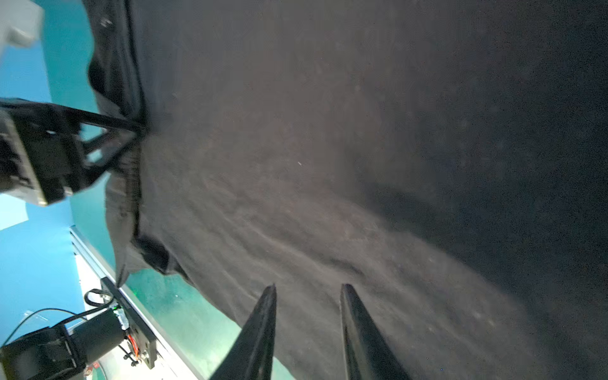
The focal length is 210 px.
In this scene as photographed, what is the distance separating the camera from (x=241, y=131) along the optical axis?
0.161 m

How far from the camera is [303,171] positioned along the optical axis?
0.140 meters

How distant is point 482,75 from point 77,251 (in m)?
0.826

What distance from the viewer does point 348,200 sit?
0.128 metres

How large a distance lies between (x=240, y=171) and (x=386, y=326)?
14.2 cm

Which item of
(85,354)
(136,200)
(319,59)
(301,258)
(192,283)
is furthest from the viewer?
(85,354)

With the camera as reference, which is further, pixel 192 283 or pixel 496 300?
pixel 192 283

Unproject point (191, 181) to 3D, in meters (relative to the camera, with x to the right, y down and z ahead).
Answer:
(-0.110, 0.001, 0.208)

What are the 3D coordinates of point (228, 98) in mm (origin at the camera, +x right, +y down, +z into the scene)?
(-57, -59, 162)

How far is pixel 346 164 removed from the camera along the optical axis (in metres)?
0.125

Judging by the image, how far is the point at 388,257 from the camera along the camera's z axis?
0.122 metres

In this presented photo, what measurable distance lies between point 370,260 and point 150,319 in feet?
1.341

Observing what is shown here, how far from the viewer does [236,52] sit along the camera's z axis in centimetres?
15.1

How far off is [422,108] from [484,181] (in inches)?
1.62

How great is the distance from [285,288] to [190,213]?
0.124 metres

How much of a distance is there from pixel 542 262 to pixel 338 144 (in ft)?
0.333

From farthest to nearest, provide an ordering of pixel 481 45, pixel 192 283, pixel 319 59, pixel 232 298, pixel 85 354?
pixel 85 354, pixel 192 283, pixel 232 298, pixel 319 59, pixel 481 45

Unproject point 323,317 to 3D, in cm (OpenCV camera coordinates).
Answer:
(1.4, 9.4, 15.5)

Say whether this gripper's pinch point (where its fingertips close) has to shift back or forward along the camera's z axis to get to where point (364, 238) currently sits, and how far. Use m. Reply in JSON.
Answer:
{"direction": "forward", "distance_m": 0.033}

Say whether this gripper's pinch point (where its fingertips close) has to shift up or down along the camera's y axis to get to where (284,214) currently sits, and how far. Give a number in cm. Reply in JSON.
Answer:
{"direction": "up", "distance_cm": 2.7}

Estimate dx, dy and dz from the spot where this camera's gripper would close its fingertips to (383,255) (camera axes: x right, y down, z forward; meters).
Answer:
(0.047, -0.010, 0.029)

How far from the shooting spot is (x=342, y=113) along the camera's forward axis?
121 mm

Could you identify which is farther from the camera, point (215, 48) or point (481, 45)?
point (215, 48)

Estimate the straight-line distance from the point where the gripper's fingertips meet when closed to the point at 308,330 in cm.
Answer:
9.2

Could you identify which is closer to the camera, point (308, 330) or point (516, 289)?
point (516, 289)

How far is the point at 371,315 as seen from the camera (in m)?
0.134

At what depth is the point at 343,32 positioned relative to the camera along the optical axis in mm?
113
